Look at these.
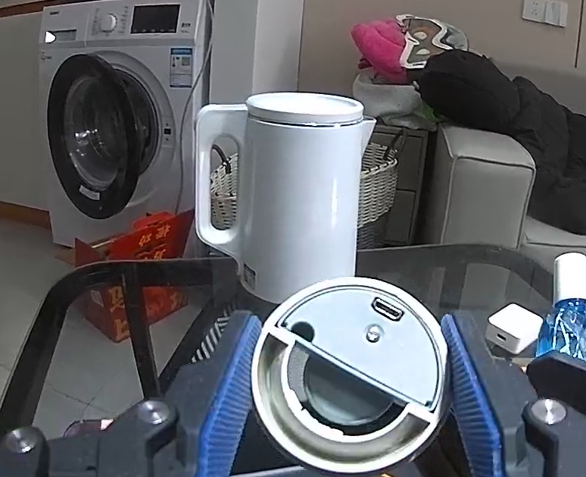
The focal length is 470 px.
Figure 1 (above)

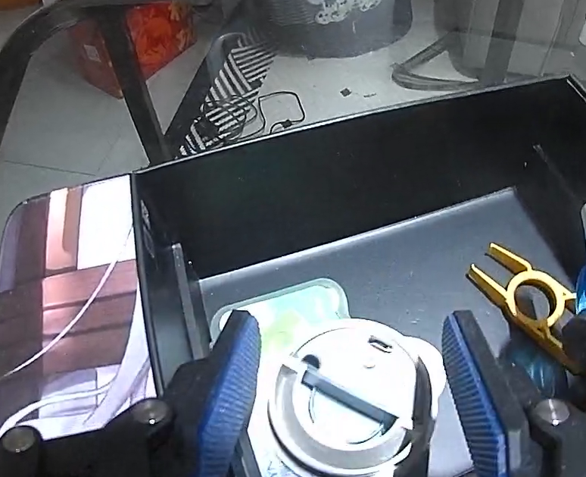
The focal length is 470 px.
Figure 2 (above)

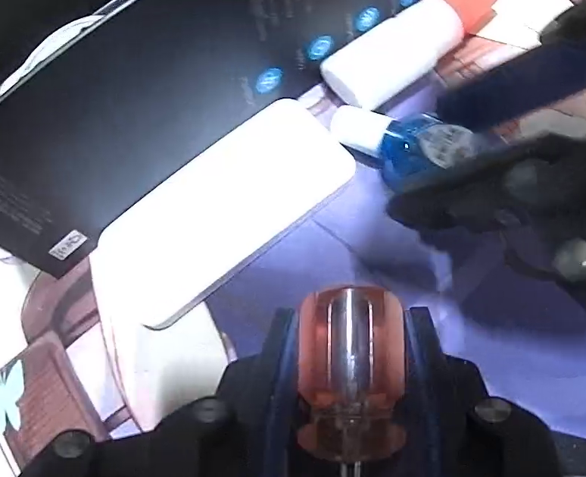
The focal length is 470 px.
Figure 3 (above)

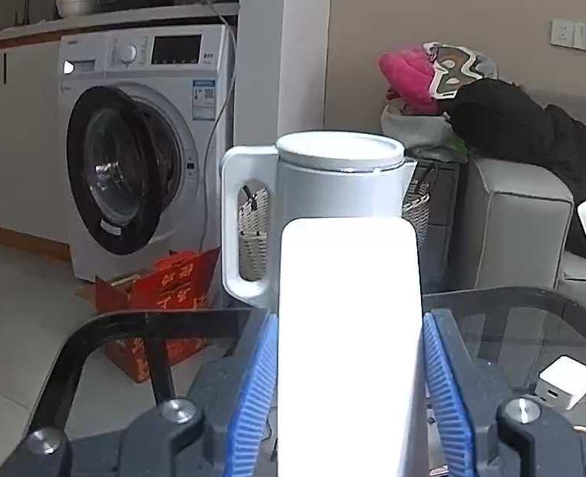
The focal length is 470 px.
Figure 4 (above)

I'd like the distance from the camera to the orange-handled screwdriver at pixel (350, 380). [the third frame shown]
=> roughly 10.2 centimeters
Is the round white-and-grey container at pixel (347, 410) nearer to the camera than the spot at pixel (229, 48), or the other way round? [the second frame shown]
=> the round white-and-grey container at pixel (347, 410)
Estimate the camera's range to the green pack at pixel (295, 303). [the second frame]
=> roughly 17.7 centimeters
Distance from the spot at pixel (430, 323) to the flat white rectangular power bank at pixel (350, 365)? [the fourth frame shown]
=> roughly 2.3 centimeters
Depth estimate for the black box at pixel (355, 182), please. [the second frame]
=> roughly 17.7 centimeters
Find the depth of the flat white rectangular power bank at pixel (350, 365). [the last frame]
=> roughly 11.4 centimeters
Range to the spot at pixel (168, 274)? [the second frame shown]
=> roughly 15.3 centimeters
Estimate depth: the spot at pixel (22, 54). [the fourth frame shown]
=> roughly 141.7 centimeters
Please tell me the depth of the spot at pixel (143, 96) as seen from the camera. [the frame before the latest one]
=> roughly 11.8 centimeters
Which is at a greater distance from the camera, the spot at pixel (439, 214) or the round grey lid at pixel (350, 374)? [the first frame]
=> the spot at pixel (439, 214)
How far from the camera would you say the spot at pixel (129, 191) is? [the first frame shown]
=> roughly 121.8 centimeters
